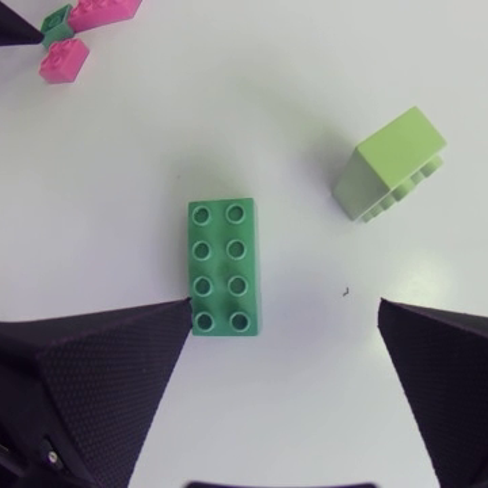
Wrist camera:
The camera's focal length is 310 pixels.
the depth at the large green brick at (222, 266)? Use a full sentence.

Seen from the camera, the large green brick at (222, 266) lies at a depth of 13.4 cm.

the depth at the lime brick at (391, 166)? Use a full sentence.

Relative to the camera, the lime brick at (391, 166) sits at a depth of 9.7 cm.

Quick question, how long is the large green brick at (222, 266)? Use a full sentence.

The longest visible dimension of the large green brick at (222, 266) is 6.1 cm.

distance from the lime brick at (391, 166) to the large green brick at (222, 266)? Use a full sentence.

The distance from the lime brick at (391, 166) to the large green brick at (222, 266) is 8.2 cm.

